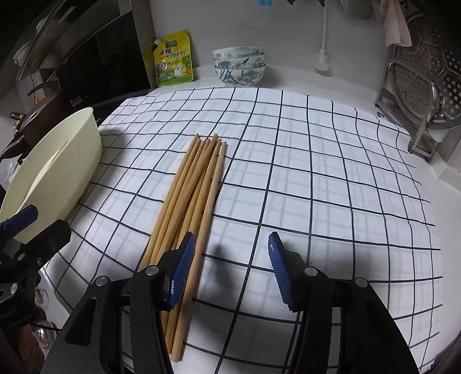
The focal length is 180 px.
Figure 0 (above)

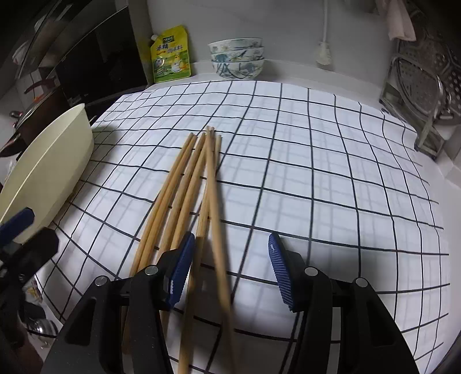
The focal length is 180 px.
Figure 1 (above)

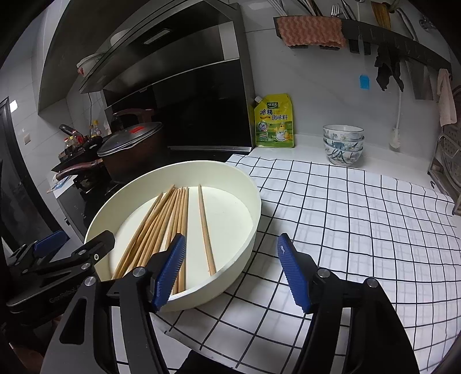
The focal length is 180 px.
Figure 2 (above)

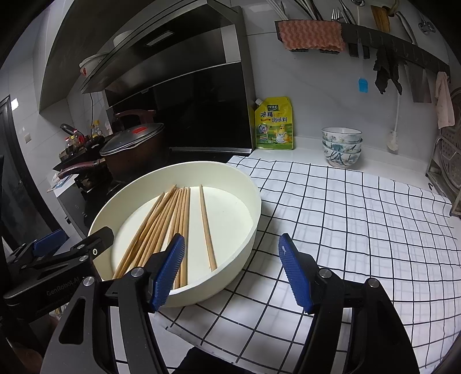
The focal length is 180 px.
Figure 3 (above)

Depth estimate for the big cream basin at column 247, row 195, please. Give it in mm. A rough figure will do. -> around 293 mm
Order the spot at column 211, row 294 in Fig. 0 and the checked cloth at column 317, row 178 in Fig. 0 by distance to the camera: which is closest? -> the spot at column 211, row 294 in Fig. 0
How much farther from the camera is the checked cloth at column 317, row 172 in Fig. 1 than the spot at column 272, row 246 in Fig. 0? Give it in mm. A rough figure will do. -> 49 mm
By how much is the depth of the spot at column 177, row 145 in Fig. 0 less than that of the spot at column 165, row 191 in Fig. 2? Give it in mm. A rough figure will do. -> 140 mm
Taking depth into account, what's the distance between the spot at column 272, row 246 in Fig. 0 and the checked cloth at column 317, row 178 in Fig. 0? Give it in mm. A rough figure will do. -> around 109 mm
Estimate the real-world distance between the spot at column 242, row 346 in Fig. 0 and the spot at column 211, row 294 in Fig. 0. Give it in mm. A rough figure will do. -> around 48 mm
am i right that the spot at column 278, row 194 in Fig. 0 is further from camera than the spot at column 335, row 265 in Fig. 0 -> yes
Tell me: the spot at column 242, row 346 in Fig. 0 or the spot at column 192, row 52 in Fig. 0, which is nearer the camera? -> the spot at column 242, row 346 in Fig. 0
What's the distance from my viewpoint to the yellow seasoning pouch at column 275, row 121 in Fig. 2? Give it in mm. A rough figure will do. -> around 515 mm
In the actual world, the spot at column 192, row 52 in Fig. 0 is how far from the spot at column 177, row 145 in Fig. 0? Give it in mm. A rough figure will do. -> around 375 mm
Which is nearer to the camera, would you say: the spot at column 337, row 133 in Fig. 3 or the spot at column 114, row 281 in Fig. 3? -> the spot at column 114, row 281 in Fig. 3
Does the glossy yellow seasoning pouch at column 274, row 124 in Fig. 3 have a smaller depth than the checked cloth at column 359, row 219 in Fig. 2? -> no
